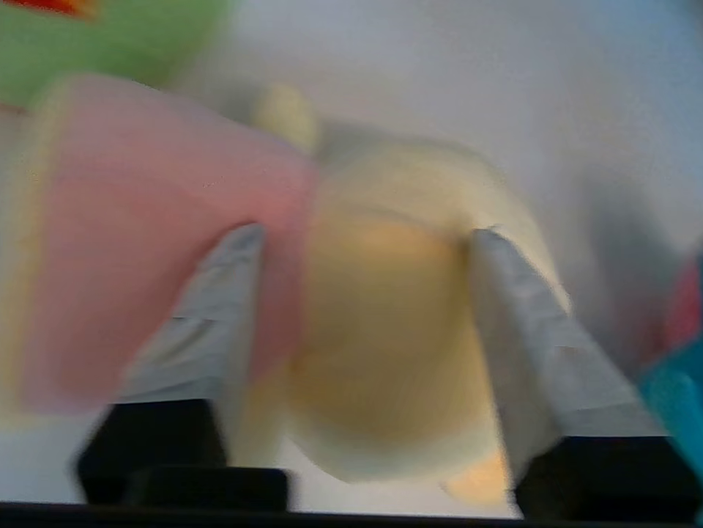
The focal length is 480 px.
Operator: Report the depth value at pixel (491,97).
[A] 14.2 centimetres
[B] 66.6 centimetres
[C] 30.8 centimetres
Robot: [C] 30.8 centimetres
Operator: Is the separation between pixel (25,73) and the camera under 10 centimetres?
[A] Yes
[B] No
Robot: [B] No
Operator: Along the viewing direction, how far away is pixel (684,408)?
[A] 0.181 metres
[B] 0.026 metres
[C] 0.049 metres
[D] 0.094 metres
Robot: [A] 0.181 metres
